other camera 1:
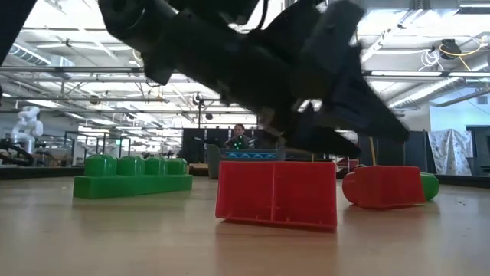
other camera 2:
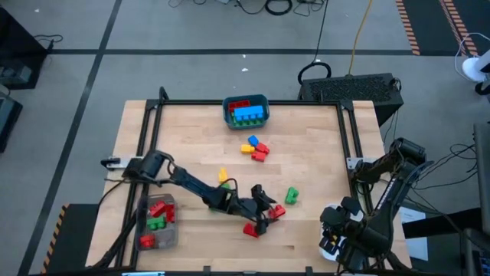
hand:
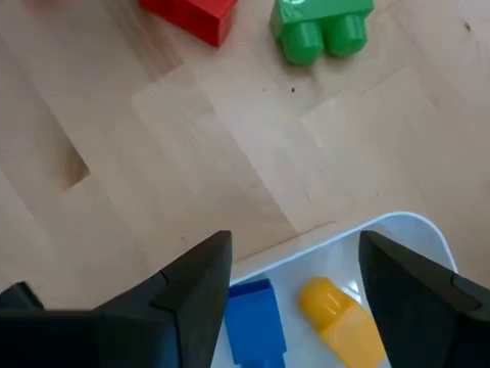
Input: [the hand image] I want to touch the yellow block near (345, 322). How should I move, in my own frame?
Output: right: 0.040 metres, down: 0.097 metres and forward: 0.069 metres
